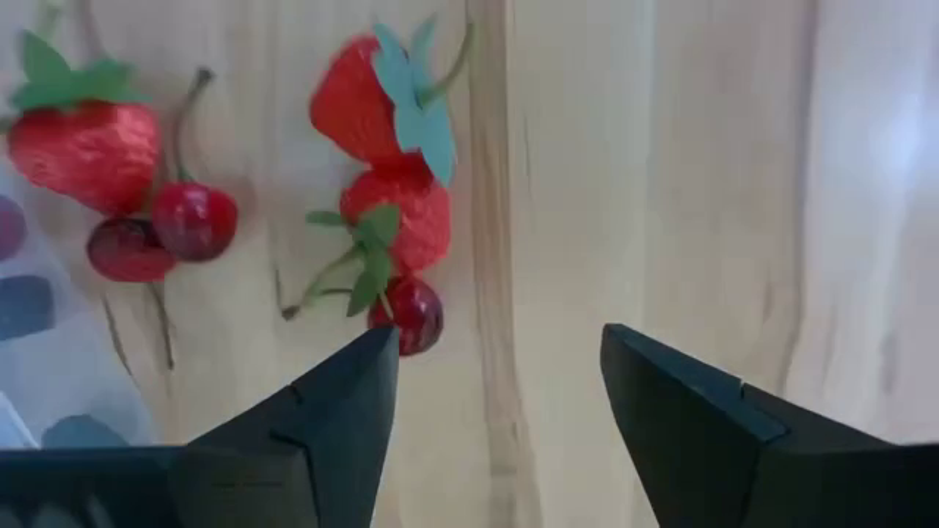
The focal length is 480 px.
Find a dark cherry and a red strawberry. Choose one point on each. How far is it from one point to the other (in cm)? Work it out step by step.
Dark cherry: pixel (415, 302), depth ≈ 14.1 cm
Red strawberry: pixel (349, 104), depth ≈ 12.5 cm
Offset in the image plane ≈ 5.5 cm
Depth offset = 14.1 - 12.5 = 1.6 cm
Straight-line distance = √(offset in the image plane² + depth offset²) = √(5.5² + 1.6²) = 5.7 cm
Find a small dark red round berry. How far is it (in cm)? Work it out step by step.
Location: (194, 210)
Edge pixels: (194, 184), (194, 260)
Size in pixels = 260 - 184 = 76 px
Actual size ≈ 2.1 cm
Distance = focal length · actual size / size in pixels = 480 · 2.1 / 76 = 13.3 cm
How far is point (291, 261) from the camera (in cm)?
15.2
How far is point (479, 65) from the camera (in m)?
0.14
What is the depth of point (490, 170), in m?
0.15
